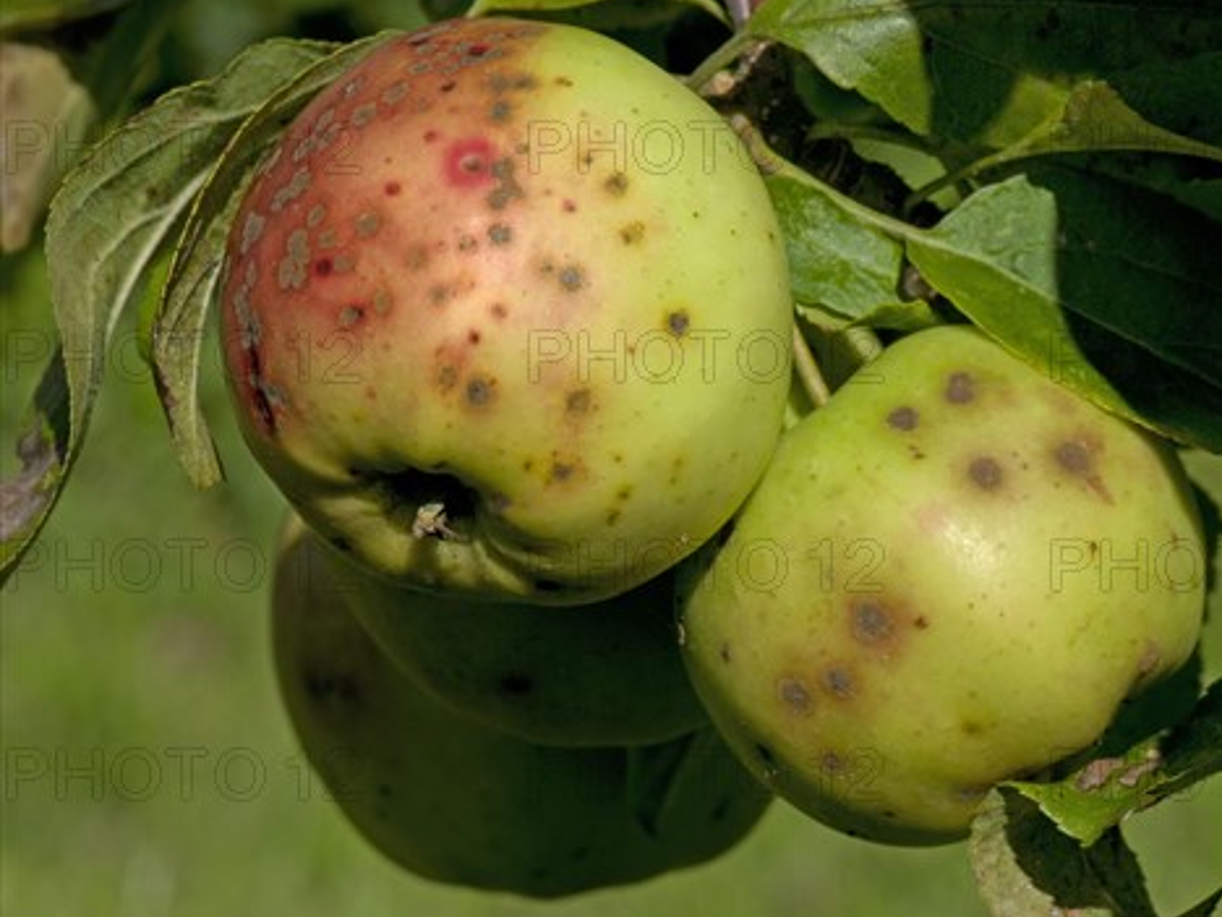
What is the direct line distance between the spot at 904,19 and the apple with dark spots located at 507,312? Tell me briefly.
Close to 7.6 centimetres.
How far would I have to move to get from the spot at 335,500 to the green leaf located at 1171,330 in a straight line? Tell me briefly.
approx 10.7 centimetres
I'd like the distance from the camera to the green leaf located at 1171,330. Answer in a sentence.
I'd estimate 47.9 centimetres.
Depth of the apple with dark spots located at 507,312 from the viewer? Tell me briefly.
45.2 centimetres or so.
